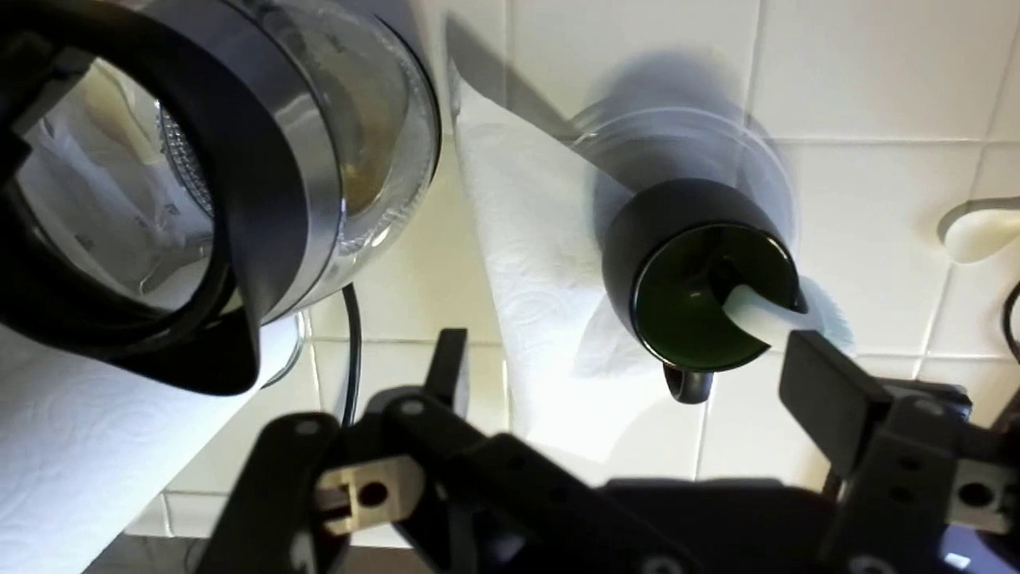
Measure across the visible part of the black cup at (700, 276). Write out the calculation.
Real size ≈ 12.0 cm
Opposite edges: (641, 192), (756, 357)
Apparent size = √((756 − 641)² + (357 − 192)²) = 201 px
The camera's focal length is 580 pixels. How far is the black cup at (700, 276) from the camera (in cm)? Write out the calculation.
Depth = focal length × real size ÷ apparent size = 580 × 12.0 ÷ 201 = 34.6 cm
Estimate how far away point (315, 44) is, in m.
0.323
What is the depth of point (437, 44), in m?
0.372
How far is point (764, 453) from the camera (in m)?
0.476
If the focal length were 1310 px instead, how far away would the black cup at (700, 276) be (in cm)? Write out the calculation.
Depth = focal length × real size ÷ apparent size = 1310 × 12.0 ÷ 201 = 78.2 cm
